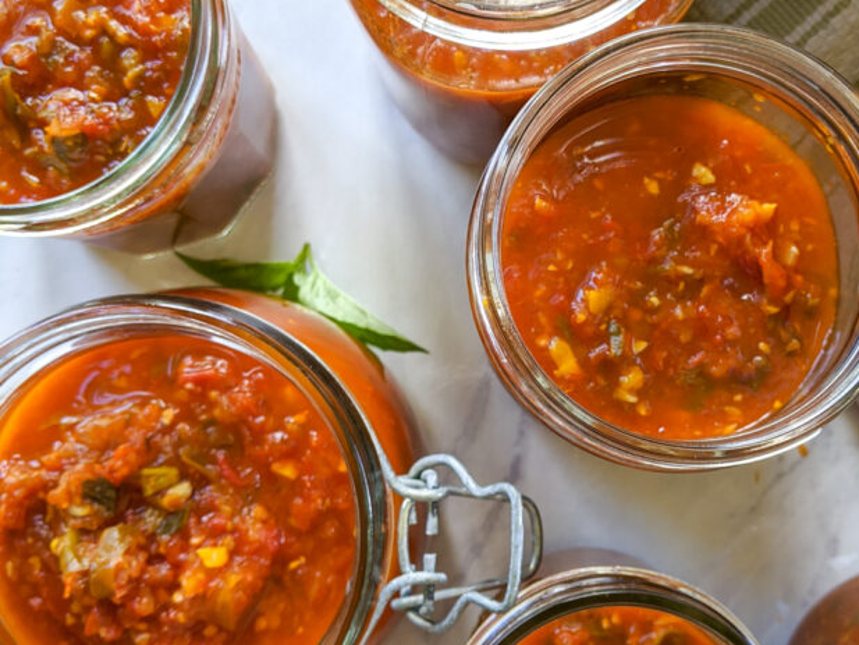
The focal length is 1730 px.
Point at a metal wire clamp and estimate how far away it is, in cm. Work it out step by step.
Location: (428, 574)
Opposite edges: (436, 630), (467, 470)
Size in the image = √((467 - 436)² + (630 - 470)²) = 163 px
Real size ≈ 3.3 cm
Distance from the camera = focal length · real size / size in the image = 1730 · 3.3 / 163 = 35.0 cm
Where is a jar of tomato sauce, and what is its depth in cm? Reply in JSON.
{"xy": [691, 251], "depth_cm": 35.4}
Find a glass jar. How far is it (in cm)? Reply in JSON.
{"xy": [810, 135], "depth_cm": 36.4}
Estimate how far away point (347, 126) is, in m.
0.415
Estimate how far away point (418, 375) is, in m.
0.414
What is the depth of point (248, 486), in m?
0.355
